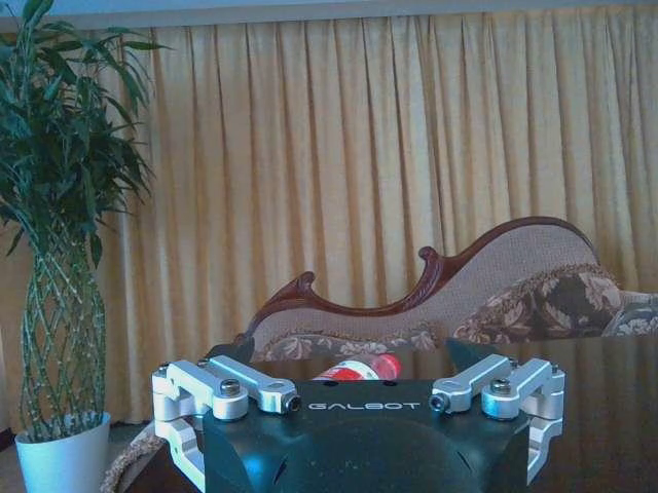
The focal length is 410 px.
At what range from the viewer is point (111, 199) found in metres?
1.802

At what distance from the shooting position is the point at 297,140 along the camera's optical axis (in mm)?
2342

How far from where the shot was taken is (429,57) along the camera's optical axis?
2384mm

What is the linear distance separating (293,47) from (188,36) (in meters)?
0.609

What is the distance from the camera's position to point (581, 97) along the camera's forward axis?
2.422m

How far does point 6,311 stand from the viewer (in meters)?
2.247

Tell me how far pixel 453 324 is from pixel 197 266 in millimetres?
1443

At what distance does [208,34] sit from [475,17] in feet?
5.231

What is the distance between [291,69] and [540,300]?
181.1 centimetres

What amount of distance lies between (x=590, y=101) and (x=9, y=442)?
3.852m

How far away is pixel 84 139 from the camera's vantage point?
1.486 metres

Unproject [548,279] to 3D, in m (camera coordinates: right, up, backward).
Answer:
(0.859, -0.109, -1.586)

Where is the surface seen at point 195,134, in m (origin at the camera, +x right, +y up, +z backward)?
(-0.779, 0.683, -2.319)

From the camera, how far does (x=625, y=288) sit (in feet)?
7.742

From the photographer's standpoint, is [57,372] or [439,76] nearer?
[57,372]

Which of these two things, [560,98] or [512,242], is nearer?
[512,242]

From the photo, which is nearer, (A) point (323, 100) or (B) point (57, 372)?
(B) point (57, 372)

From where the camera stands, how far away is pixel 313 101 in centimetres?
234.8

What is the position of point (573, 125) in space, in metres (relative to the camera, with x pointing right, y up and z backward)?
(1.462, 0.765, -2.417)

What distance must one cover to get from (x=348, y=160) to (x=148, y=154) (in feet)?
3.753

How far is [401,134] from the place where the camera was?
2.345m
